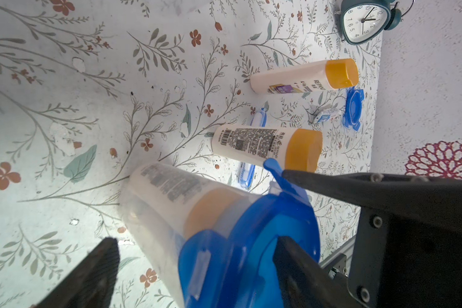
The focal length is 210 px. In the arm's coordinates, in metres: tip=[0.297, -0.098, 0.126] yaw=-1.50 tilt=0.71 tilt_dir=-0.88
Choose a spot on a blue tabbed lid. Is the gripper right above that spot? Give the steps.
Blue tabbed lid: at (244, 254)
Where the gripper would land: (201, 247)
Error right in the picture ≈ 0.009 m
Error up in the picture ≈ 0.002 m
Picture right, in the arm's axes = (cos(yaw), sin(yaw)) = (cos(-1.50), sin(-1.50)) = (0.071, -0.997)
Picture up, in the arm's axes = (-sin(yaw), cos(yaw)) = (0.997, 0.071)
Move = error right × picture right + error up × picture up = 0.009 × (0.071, -0.997) + 0.002 × (0.997, 0.071) = (0.003, -0.009) m
Goal = tip + move = (0.297, -0.098) + (0.003, -0.009) = (0.300, -0.107) m
Length of the move = √(0.003² + (-0.009)²) = 0.009 m
Lined up (within 0.02 m)? 0.009 < 0.02, so yes
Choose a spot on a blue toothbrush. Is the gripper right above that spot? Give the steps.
Blue toothbrush: at (245, 174)
Where the gripper would land: (201, 247)
Error right in the picture ≈ 0.158 m
Error up in the picture ≈ -0.021 m, ignoring height (the point only appears above the landing spot because of the viewpoint)
Picture right, in the arm's axes = (cos(yaw), sin(yaw)) = (cos(-1.50), sin(-1.50)) = (0.071, -0.997)
Picture up, in the arm's axes = (-sin(yaw), cos(yaw)) = (0.997, 0.071)
Move = error right × picture right + error up × picture up = 0.158 × (0.071, -0.997) + (-0.021) × (0.997, 0.071) = (-0.010, -0.159) m
Goal = tip + move = (0.297, -0.098) + (-0.010, -0.159) = (0.287, -0.257) m
Length of the move = √((-0.010)² + (-0.159)²) = 0.159 m
Lined up (within 0.02 m)? 0.159 ≥ 0.02, so no
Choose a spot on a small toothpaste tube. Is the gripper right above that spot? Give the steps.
Small toothpaste tube: at (326, 114)
Where the gripper would land: (201, 247)
Error right in the picture ≈ 0.383 m
Error up in the picture ≈ 0.052 m
Picture right, in the arm's axes = (cos(yaw), sin(yaw)) = (cos(-1.50), sin(-1.50)) = (0.071, -0.997)
Picture up, in the arm's axes = (-sin(yaw), cos(yaw)) = (0.997, 0.071)
Move = error right × picture right + error up × picture up = 0.383 × (0.071, -0.997) + 0.052 × (0.997, 0.071) = (0.079, -0.378) m
Goal = tip + move = (0.297, -0.098) + (0.079, -0.378) = (0.376, -0.476) m
Length of the move = √(0.079² + (-0.378)²) = 0.386 m
Lined up (within 0.02 m)? 0.386 ≥ 0.02, so no
